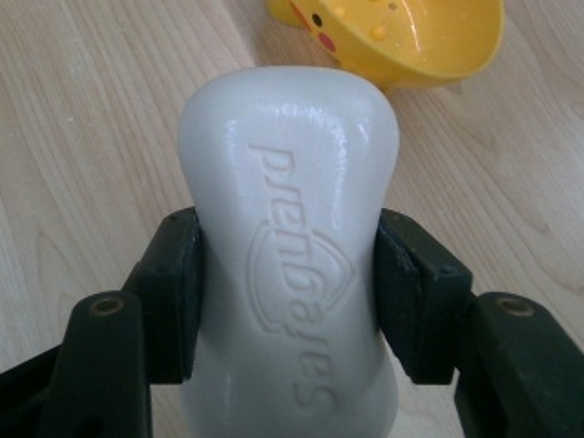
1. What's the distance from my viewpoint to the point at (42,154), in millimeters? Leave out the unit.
182
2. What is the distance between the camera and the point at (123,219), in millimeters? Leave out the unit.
181
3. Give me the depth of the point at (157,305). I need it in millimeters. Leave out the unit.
69
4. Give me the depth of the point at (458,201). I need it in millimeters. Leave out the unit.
207
